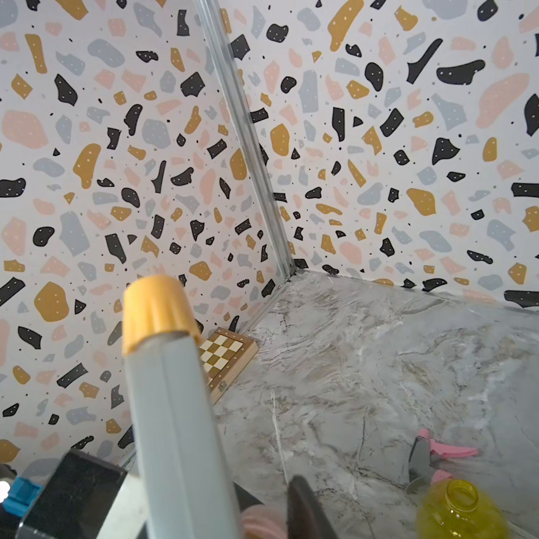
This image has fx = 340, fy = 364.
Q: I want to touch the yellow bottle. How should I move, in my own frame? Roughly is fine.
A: Travel 21 centimeters right, 23 centimeters down and 14 centimeters forward.
